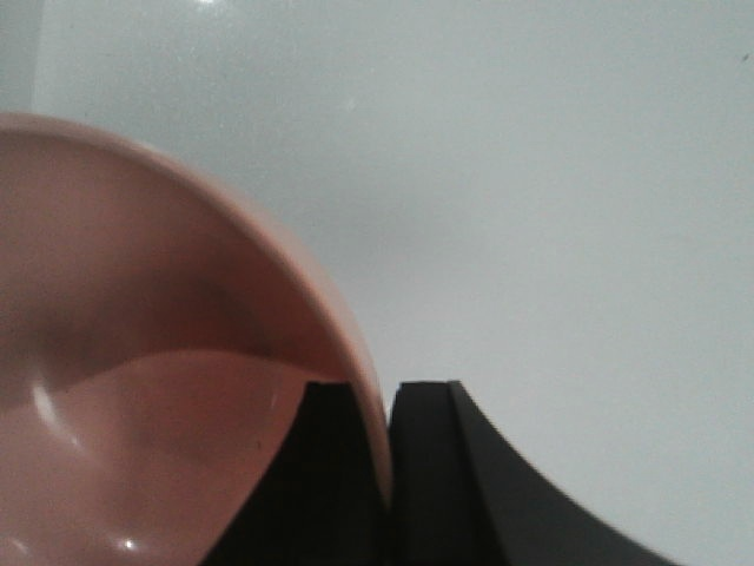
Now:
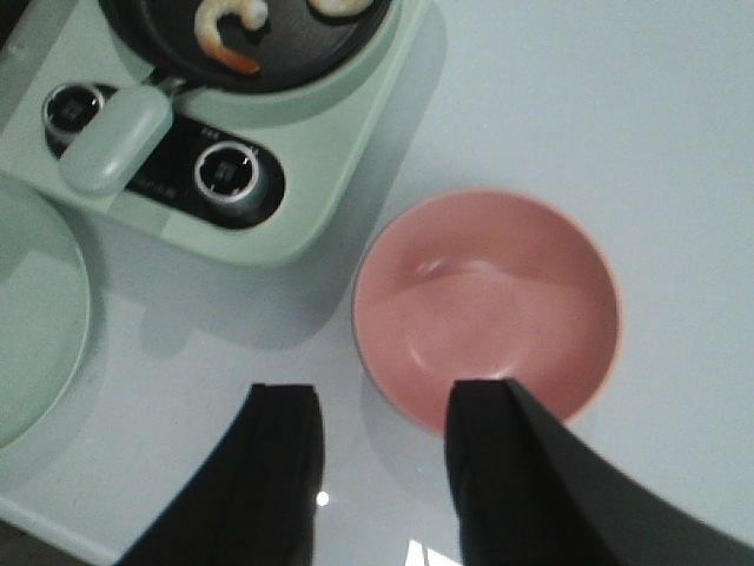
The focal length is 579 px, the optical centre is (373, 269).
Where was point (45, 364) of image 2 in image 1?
out of view
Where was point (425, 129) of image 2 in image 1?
[42, 85]
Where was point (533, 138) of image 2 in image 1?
[187, 56]
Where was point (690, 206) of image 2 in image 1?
[404, 88]
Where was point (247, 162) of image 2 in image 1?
out of view
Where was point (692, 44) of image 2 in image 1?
out of view
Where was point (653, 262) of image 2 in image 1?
[376, 173]
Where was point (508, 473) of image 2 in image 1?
on the gripper
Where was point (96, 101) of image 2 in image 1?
out of view
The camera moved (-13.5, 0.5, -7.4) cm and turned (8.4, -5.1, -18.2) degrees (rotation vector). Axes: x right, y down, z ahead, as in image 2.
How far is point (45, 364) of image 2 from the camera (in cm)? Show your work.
Match in image 1: out of view, so can't triangulate
Estimated depth ≈ 34.3 cm
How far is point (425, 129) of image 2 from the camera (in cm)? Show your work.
Match in image 1: (42, 85)
Lens distortion: small
Without the rotation = (42, 85) rotated by (-8.4, 5.1, 18.2) degrees = (173, 102)
Shift in x = 173 − 425 = -252 px
Pixels from centre = 173 − 373 = -200 px
Depth = (focal length × move right − pixels from centre × move ahead) / shift = (579 × (-13.5) − (-200) × (-7.4)) / (-252) = (-7816.5 − 1480) / (-252) = -9296.5 / (-252) = 36.9 cm
